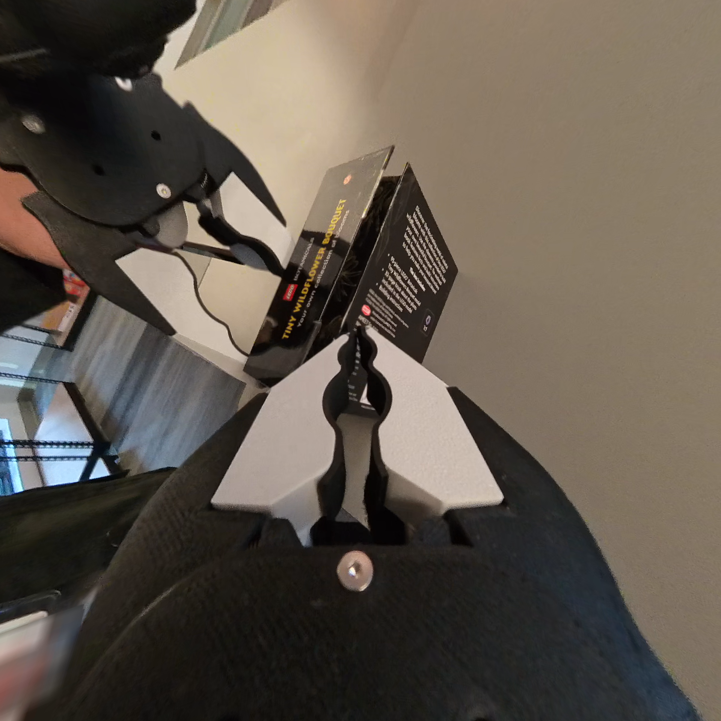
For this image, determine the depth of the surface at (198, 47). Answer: Close to 136.5 in.
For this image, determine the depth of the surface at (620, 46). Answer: Close to 8.8 in.
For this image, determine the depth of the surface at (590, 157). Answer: Close to 8.5 in.
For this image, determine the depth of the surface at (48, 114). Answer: Close to 4.6 in.
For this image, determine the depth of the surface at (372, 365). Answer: Close to 4.2 in.
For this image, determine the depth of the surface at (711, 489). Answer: Close to 5.8 in.
